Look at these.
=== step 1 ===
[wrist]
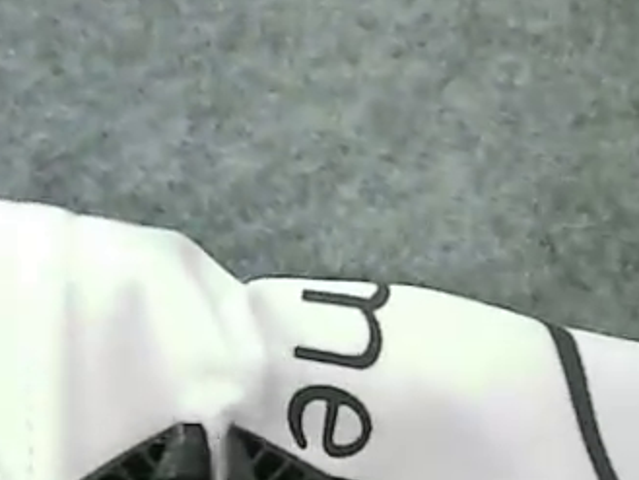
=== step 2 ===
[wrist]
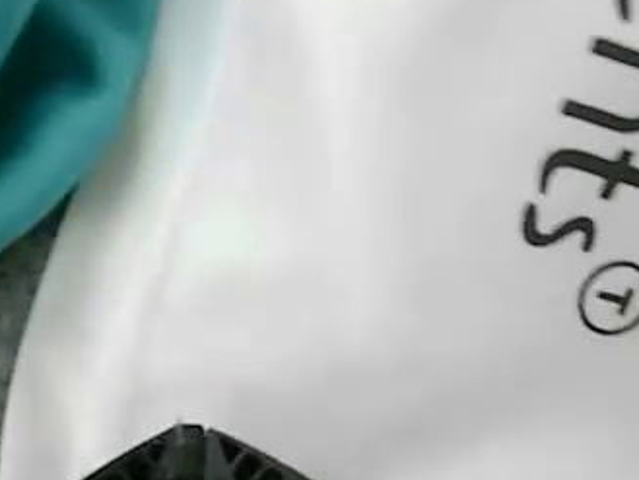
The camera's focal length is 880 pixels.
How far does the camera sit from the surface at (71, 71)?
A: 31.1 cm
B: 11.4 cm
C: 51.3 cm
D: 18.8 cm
B
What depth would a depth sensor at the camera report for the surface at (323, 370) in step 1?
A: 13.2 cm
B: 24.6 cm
A
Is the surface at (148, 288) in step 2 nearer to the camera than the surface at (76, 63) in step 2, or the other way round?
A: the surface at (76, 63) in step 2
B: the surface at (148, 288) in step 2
A
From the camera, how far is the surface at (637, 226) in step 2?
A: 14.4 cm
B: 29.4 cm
A
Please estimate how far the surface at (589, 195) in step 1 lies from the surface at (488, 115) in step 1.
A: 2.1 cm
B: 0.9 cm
A
